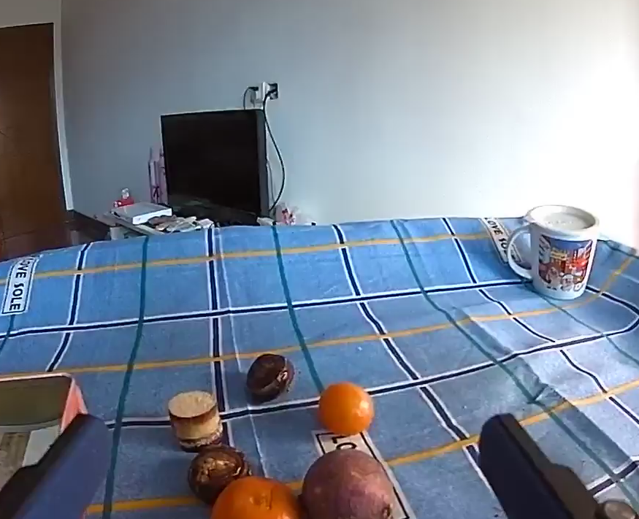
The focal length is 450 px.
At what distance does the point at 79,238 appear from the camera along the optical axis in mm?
3487

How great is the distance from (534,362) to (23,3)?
4777mm

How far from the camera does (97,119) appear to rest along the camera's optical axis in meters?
3.154

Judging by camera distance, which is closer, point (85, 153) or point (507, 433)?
point (507, 433)

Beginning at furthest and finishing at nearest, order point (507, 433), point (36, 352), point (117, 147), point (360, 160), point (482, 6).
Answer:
point (117, 147)
point (360, 160)
point (482, 6)
point (36, 352)
point (507, 433)

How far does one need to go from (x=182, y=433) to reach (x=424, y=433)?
16.4cm

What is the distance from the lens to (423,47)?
131.3cm

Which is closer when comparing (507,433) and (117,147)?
(507,433)

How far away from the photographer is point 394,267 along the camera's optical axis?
527 mm

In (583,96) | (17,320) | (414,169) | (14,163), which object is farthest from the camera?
(14,163)

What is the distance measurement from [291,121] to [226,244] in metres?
1.382

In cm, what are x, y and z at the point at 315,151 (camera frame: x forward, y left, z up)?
(173.7, 1.5, 42.9)

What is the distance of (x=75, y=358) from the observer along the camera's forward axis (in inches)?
14.28

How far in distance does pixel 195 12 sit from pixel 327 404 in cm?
232.5

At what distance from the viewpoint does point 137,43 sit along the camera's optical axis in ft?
8.175

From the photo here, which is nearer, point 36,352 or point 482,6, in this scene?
point 36,352

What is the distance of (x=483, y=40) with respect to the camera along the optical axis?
1.175m

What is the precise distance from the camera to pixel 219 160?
187.7cm

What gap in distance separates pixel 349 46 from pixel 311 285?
4.248 ft

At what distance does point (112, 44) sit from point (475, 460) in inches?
134.58

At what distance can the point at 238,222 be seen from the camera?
6.050 ft

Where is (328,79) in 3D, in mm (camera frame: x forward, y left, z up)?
(1600, -42, 685)

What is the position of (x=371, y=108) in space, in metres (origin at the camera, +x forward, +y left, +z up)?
(1.513, -0.187, 0.535)
